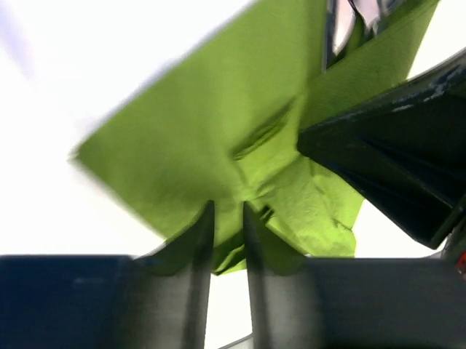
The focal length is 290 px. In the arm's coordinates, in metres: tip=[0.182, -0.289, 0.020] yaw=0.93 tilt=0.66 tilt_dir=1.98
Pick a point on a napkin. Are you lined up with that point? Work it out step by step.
Napkin: at (218, 131)
Going straight down, the gripper lands at: (221, 204)
Error right in the picture ~ -0.001 m
Error up in the picture ~ 0.040 m
Picture right, in the arm's axes = (cos(yaw), sin(yaw)) = (cos(0.93), sin(0.93)) = (0.598, 0.802)
Picture up, in the arm's axes = (-sin(yaw), cos(yaw)) = (-0.802, 0.598)
Move = error right * picture right + error up * picture up = -0.001 * (0.598, 0.802) + 0.040 * (-0.802, 0.598) = (-0.033, 0.023) m
Target = tip + move = (0.182, -0.289) + (-0.033, 0.023) = (0.149, -0.266) m
Distance to move = sqrt((-0.033)**2 + 0.023**2) = 0.040 m
Lined up (within 0.02 m)? 0.040 >= 0.02, so no
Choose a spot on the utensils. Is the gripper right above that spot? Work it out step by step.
Utensils: at (338, 30)
Going straight down, the gripper lands at: (221, 204)
Error right in the picture ~ 0.063 m
Error up in the picture ~ 0.089 m
Picture right, in the arm's axes = (cos(yaw), sin(yaw)) = (cos(0.93), sin(0.93)) = (0.598, 0.802)
Picture up, in the arm's axes = (-sin(yaw), cos(yaw)) = (-0.802, 0.598)
Move = error right * picture right + error up * picture up = 0.063 * (0.598, 0.802) + 0.089 * (-0.802, 0.598) = (-0.034, 0.104) m
Target = tip + move = (0.182, -0.289) + (-0.034, 0.104) = (0.148, -0.185) m
Distance to move = sqrt((-0.034)**2 + 0.104**2) = 0.109 m
Lined up (within 0.02 m)? 0.109 >= 0.02, so no
